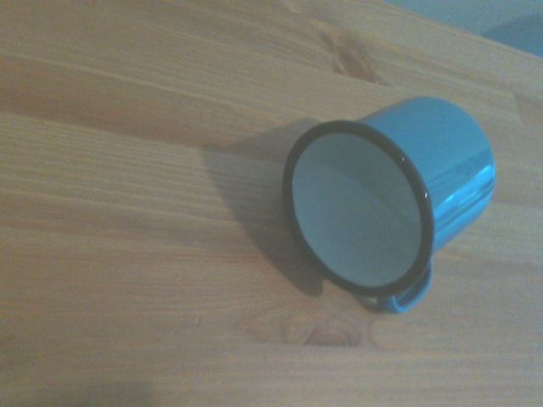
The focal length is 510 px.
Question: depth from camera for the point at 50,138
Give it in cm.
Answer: About 24.2 centimeters.

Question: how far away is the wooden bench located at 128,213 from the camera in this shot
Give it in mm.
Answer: The wooden bench located at 128,213 sits about 244 millimeters away.

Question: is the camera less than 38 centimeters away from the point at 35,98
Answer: Yes.

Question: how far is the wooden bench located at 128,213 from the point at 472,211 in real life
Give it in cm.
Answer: Best guess: 16.7 centimeters.

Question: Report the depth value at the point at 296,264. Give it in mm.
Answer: Close to 274 millimeters.

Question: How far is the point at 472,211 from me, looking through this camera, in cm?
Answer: About 25.5 centimeters.

